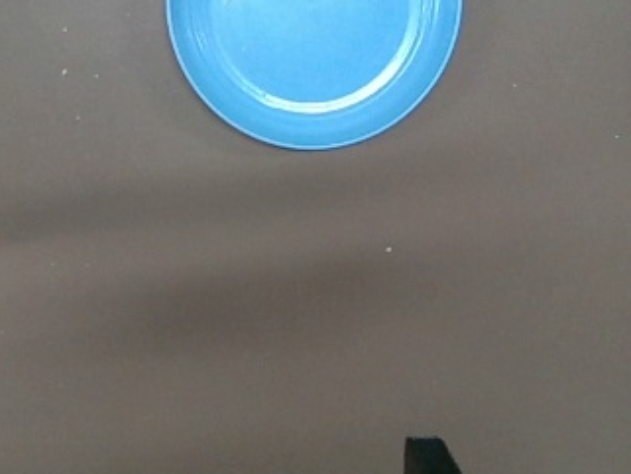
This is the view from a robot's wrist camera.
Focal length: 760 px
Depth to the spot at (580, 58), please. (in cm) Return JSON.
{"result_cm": 56.0}
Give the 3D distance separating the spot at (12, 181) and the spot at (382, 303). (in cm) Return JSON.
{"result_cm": 29.2}
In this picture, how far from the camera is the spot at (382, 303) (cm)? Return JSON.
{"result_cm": 59.6}
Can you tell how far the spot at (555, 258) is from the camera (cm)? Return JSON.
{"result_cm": 60.2}
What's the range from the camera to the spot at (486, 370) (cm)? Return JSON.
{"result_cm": 62.2}
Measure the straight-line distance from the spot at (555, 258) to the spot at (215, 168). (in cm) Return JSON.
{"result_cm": 26.6}
